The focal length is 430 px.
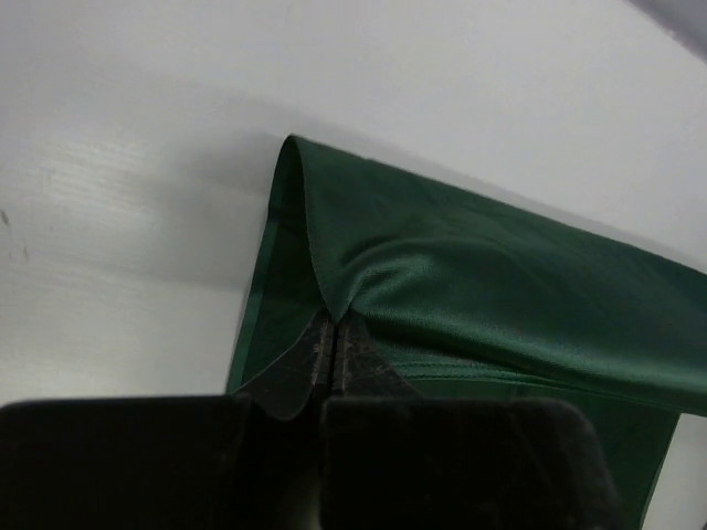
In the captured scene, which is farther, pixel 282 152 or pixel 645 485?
pixel 645 485

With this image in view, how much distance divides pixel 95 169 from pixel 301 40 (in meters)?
0.14

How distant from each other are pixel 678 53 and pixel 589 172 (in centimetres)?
13.7

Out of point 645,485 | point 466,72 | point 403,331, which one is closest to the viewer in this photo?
point 403,331

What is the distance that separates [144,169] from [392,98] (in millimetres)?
159

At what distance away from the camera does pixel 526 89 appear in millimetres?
320

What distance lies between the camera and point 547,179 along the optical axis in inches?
13.44

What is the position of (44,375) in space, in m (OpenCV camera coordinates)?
(-0.172, 0.058, 0.236)

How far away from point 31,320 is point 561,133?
379 millimetres

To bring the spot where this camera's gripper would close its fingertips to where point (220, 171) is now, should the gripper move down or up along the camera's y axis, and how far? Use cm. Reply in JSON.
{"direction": "up", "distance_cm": 7.4}

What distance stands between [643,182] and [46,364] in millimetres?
470

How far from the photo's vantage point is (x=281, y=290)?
274mm

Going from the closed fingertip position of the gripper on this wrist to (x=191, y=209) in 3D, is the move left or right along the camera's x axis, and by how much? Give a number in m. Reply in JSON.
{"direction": "left", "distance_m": 0.090}

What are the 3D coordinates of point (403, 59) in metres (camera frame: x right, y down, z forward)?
(0.031, -0.139, 0.281)

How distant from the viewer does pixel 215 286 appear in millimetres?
262

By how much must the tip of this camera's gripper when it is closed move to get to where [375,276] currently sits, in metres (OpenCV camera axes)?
(0.014, -0.014, 0.037)

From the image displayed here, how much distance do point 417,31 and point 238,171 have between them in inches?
5.89

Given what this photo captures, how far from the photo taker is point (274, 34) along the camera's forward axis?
25.0cm

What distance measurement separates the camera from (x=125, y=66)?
226 millimetres

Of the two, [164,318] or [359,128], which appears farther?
[359,128]

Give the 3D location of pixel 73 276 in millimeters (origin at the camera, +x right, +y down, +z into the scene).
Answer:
(-154, 3, 233)

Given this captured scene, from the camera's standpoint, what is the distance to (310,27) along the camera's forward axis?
10.10 inches

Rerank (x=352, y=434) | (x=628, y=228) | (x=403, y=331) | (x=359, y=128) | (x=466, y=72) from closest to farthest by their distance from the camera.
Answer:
(x=352, y=434) → (x=403, y=331) → (x=359, y=128) → (x=466, y=72) → (x=628, y=228)

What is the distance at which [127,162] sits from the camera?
23.4 centimetres

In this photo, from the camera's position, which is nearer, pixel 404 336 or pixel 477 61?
pixel 404 336

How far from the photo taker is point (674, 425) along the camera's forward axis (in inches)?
17.91

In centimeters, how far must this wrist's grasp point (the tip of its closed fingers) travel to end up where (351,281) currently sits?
2.7
